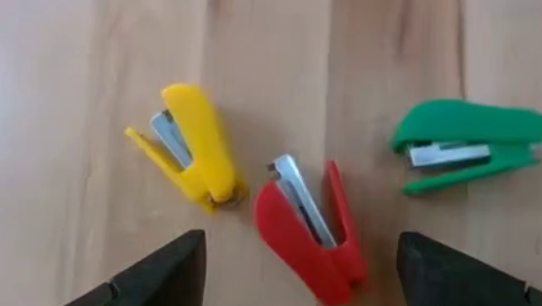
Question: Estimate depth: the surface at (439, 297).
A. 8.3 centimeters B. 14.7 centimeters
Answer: A

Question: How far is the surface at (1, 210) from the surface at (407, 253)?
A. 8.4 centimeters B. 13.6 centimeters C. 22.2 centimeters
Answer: B

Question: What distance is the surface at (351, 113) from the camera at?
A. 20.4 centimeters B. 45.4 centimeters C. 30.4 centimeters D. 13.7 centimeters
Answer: D

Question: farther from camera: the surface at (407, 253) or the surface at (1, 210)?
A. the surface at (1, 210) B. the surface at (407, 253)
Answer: A

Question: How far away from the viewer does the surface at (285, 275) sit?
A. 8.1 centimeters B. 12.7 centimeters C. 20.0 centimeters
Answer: B

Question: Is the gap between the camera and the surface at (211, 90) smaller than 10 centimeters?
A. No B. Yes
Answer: A

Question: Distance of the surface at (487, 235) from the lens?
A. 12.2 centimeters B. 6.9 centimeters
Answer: A

